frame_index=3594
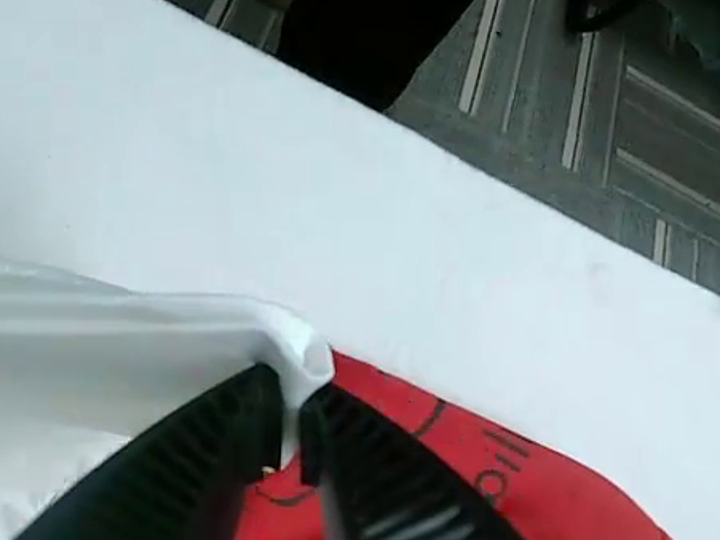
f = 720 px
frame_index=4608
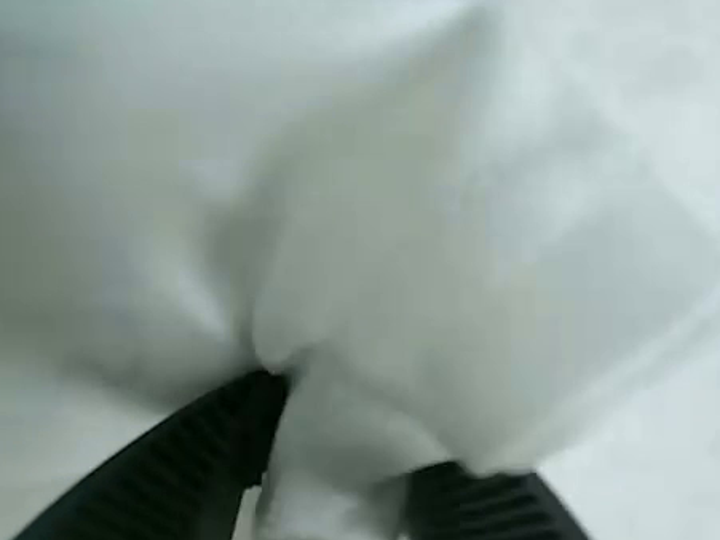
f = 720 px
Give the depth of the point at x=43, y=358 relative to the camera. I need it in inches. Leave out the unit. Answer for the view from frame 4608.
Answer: 4.4
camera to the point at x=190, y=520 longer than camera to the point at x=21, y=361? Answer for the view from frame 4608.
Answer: No
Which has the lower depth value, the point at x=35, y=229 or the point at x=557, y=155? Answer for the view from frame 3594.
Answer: point at x=35, y=229
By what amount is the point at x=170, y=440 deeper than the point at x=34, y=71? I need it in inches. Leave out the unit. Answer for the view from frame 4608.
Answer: 0.9
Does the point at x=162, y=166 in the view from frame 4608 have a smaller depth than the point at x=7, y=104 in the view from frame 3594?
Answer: Yes
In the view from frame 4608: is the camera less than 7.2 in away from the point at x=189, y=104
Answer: Yes
